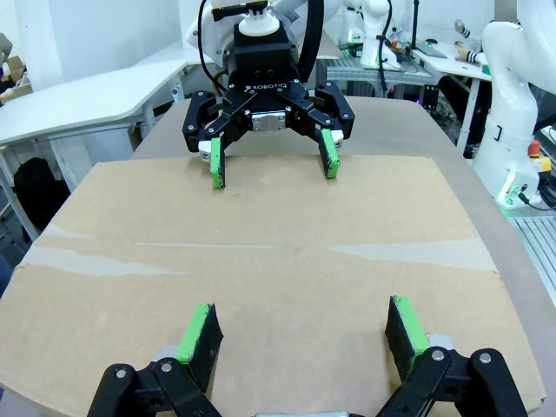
Please tell me the depth of the surface at (439, 175) as seen from the camera. No need to be exact.
Answer:
10 in
Please report the distance between the lens and the surface at (450, 291). No need to be exact.
Answer:
6 in
Distance, the surface at (355, 134) to the surface at (307, 225)? No need to be exact.
Answer:
16 in
Say whether the surface at (298, 311) is located less than 9 in from the camera that shot this. True or false?
Answer:
true
Distance of the surface at (307, 225) from camera < 4.9 in? True or false?
Answer:
false
In this picture, how far from the camera is the surface at (355, 134)? No need to be exact.
Answer:
22 in
Tell me how far into the scene the surface at (49, 347) sits, measured from the camera. No need to be exact.
Answer:
5 in
